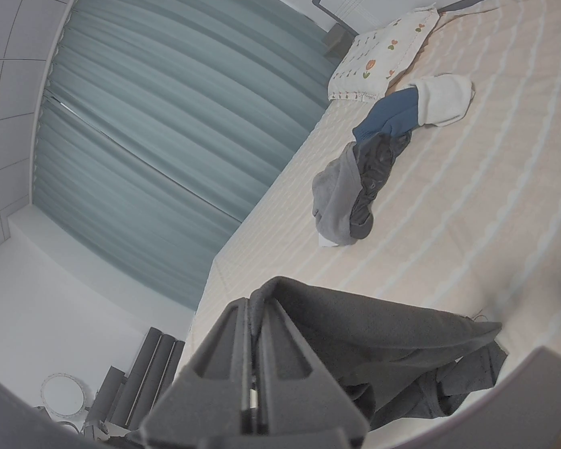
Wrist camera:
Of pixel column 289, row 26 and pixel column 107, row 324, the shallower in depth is pixel column 289, row 26.
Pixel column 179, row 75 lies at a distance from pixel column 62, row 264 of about 2.56 meters.
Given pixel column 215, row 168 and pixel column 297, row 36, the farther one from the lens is pixel column 215, row 168.
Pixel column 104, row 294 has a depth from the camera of 1.92 meters.
